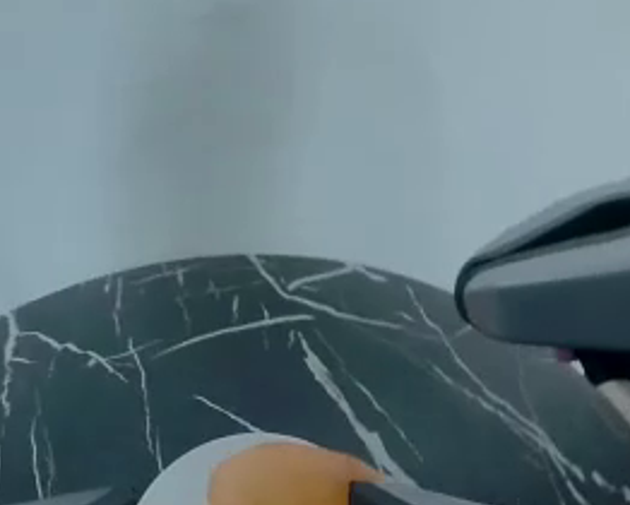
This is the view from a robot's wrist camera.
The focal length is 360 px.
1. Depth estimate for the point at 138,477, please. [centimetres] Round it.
In this image, the depth of the point at 138,477 is roughly 21 cm.
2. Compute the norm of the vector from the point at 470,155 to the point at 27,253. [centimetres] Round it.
distance from the point at 470,155 to the point at 27,253 is roughly 80 cm
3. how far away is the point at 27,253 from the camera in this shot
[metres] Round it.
Seen from the camera, the point at 27,253 lies at a depth of 0.51 m.
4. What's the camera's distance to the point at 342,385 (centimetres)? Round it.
The distance from the camera to the point at 342,385 is 30 cm.
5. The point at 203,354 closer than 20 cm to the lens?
No.
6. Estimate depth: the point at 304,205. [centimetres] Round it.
Seen from the camera, the point at 304,205 lies at a depth of 61 cm.
